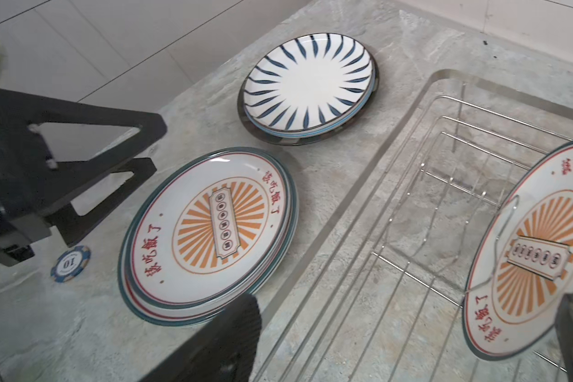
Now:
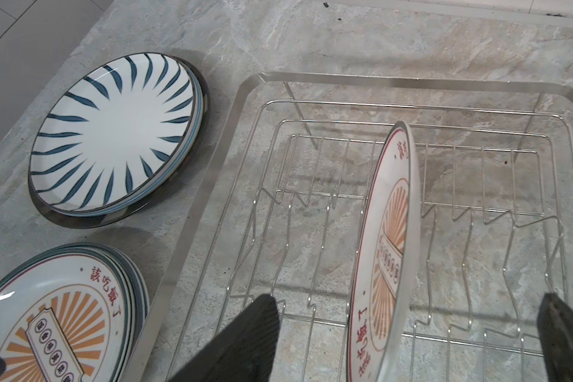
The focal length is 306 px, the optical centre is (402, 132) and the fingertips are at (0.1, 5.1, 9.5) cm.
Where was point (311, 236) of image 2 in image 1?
[433, 221]
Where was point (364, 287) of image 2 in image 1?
[487, 278]
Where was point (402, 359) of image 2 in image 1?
[500, 369]
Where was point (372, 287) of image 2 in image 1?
[498, 278]
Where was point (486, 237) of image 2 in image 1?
out of view
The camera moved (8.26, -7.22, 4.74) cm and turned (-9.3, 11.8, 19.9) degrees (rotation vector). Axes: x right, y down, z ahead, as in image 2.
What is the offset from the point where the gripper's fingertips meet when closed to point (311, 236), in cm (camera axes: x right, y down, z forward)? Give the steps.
Match in image 1: (433, 221)
Lens distortion: small
Corrected for the turn = (433, 221) rotated by (9.3, -11.8, -19.9) degrees = (390, 165)
Shift in x = 390 - 311 = 79 px
Pixels from centre = 390 - 402 = -12 px
Depth = (focal length * move right - pixels from centre * move ahead) / shift = (306 * 8.26 - (-12) * 4.74) / 79 = (2527.56 - (-56.88)) / 79 = 2584.44 / 79 = 32.7 cm
Right of the camera: about -9.7 cm
Down from the camera: about 10.3 cm
Offset = (right, down, depth) - fingertips = (-9.7, 10.3, 32.7) - (0.1, 5.1, 9.5) = (-9.8, 5.2, 23.2) cm
Is that point where the fingertips would close? no
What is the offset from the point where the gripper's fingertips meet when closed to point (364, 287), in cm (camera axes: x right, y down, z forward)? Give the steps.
Match in image 1: (487, 278)
Lens distortion: small
Corrected for the turn = (487, 278) rotated by (9.3, -11.8, -19.9) degrees = (452, 194)
Shift in y = 194 - 287 = -93 px
Pixels from centre = 194 - 132 = 62 px
Depth = (focal length * move down - pixels from centre * move ahead) / shift = (306 * (-7.22) - 62 * 4.74) / (-93) = (-2209.32 - 293.88) / (-93) = -2503.2 / (-93) = 26.9 cm
Right of the camera: about -3.2 cm
Down from the camera: about 12.7 cm
Offset = (right, down, depth) - fingertips = (-3.2, 12.7, 26.9) - (0.1, 5.1, 9.5) = (-3.3, 7.6, 17.4) cm
Is that point where the fingertips would close? no
